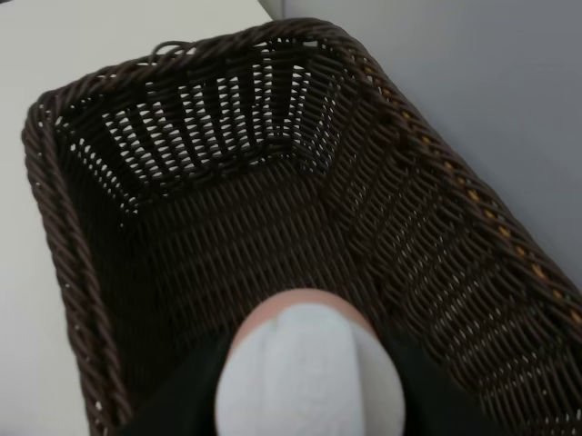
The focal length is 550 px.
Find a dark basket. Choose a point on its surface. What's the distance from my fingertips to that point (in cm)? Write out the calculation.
Where the fingertips would meet: pixel (312, 361), depth: about 12.0 cm
Dark basket: pixel (255, 163), depth: about 38.7 cm
Forward = object depth - fingertip depth = 38.7 - 12.0 = 26.7 cm
Right of the fingertips: about -2.9 cm
Down from the fingertips: about -7.1 cm
Straight-line distance = sqrt(forward^2 + right^2 + down^2) = sqrt(26.7^2 + (-2.9)^2 + (-7.1)^2) = 27.8 cm
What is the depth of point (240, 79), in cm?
34.0
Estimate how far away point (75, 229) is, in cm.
25.2
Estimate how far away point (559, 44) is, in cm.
24.9
